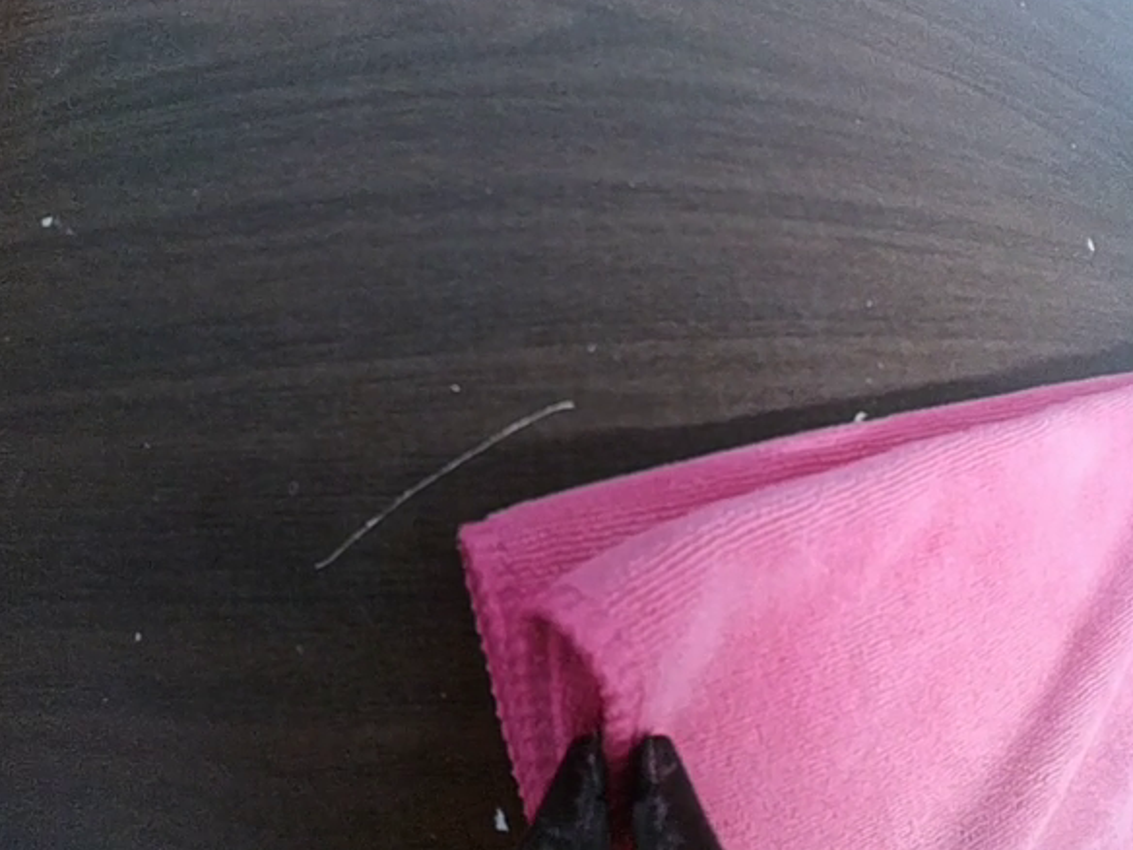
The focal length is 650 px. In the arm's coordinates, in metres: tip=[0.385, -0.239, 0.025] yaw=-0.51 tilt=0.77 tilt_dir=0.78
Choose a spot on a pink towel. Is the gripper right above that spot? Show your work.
Pink towel: pixel (918, 637)
Spot straight below the gripper: (621, 763)
Offset right in the picture ~ 0.070 m
Offset up in the picture ~ 0.018 m
Picture right, in the arm's axes = (cos(yaw), sin(yaw)) = (cos(-0.51), sin(-0.51)) = (0.873, -0.488)
Picture up, in the arm's axes = (-sin(yaw), cos(yaw)) = (0.488, 0.873)
Move = offset right * picture right + offset up * picture up = 0.070 * (0.873, -0.488) + 0.018 * (0.488, 0.873) = (0.070, -0.018) m
New position = tip + move = (0.385, -0.239) + (0.070, -0.018) = (0.455, -0.257) m
Distance to move = sqrt(0.070**2 + (-0.018)**2) = 0.072 m
Lined up (within 0.02 m)? 0.072 >= 0.02, so no
